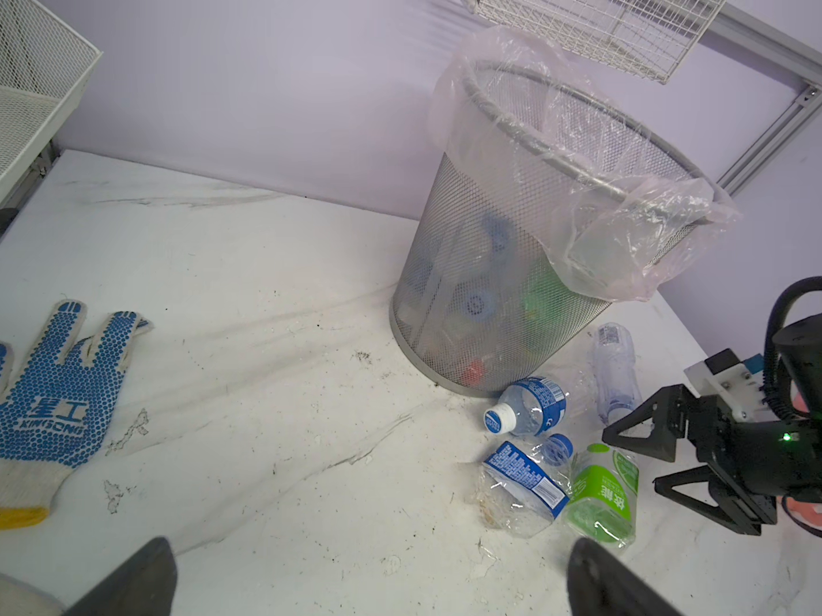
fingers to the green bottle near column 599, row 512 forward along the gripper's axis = 8 inches
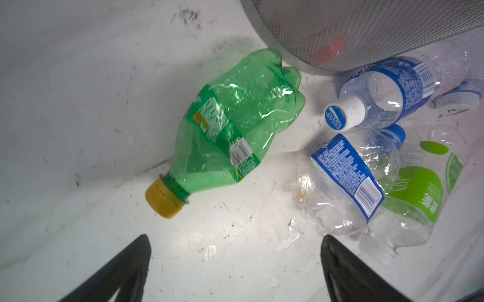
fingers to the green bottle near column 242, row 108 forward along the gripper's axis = 3 inches
